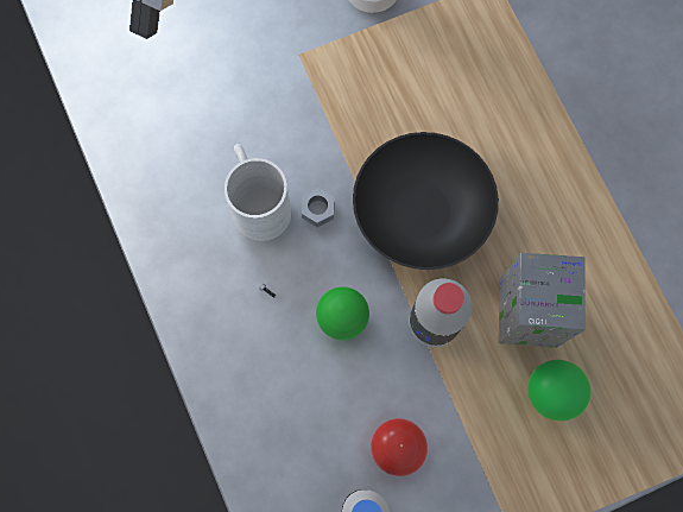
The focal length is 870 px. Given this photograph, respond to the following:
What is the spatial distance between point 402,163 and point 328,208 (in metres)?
0.106

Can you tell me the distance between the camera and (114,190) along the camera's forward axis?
3.494ft

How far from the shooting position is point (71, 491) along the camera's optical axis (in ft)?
6.155

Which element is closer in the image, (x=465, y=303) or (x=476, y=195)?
(x=465, y=303)

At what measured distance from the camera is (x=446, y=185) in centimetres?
106.2

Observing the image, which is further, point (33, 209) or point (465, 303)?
point (33, 209)

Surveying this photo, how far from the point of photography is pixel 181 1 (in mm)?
1131

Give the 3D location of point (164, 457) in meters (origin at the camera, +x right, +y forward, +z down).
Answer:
(-0.387, 1.895, 0.442)

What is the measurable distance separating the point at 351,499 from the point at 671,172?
1.815 ft

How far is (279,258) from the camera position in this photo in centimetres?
104.4

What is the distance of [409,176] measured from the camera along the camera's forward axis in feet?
3.491

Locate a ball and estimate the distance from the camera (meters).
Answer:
(342, 313), 0.967 meters

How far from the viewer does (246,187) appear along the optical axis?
1.043m

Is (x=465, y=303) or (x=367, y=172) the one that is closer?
(x=465, y=303)

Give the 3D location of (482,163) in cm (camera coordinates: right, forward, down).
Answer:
(16.4, 102.3, -10.8)

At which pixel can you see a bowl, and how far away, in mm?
[425,201], 1058 mm

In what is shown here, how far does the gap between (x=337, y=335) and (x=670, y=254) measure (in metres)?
0.406

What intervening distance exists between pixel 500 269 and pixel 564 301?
0.143 meters

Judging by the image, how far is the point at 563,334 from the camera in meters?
0.933

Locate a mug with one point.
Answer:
(258,197)

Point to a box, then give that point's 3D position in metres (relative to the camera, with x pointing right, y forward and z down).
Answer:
[542,301], at (0.205, 0.907, 0.046)
